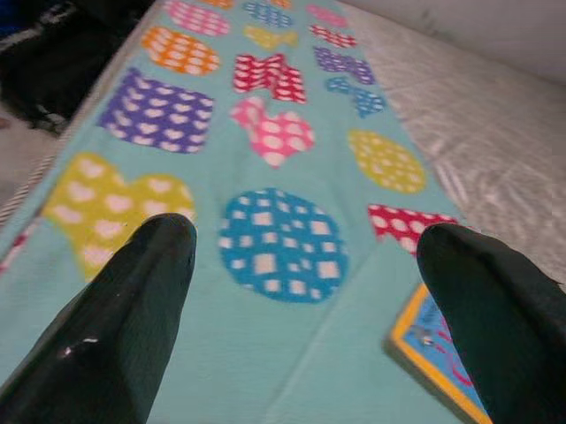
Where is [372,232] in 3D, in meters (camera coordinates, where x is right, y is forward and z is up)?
(0.093, 0.390, -0.023)

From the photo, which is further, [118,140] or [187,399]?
[118,140]

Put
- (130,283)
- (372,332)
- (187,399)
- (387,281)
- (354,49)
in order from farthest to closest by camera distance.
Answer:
1. (354,49)
2. (387,281)
3. (372,332)
4. (187,399)
5. (130,283)

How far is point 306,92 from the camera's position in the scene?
59.3 centimetres

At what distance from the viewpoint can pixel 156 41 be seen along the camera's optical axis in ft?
1.775

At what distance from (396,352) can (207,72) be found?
44.9 centimetres

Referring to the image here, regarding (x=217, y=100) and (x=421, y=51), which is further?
(x=421, y=51)

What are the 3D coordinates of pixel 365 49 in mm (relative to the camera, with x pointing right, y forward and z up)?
(202, 916, 412)

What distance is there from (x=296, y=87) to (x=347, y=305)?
0.409 m

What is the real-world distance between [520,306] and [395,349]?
244 mm

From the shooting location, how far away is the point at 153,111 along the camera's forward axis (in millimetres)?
415

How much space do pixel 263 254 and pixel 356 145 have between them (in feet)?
0.891

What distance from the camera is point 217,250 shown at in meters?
0.307

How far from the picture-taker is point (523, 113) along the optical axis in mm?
997

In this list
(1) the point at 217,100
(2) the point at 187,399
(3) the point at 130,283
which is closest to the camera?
(3) the point at 130,283

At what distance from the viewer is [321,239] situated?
355 millimetres

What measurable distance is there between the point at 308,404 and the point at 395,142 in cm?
44.1

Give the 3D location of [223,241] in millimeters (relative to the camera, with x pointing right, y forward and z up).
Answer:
(-55, 315, -26)

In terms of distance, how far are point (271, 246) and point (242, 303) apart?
2.65 inches

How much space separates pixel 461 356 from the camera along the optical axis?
0.085 meters

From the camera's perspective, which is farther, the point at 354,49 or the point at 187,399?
the point at 354,49

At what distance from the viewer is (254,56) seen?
0.630m

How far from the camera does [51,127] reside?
88.3 centimetres
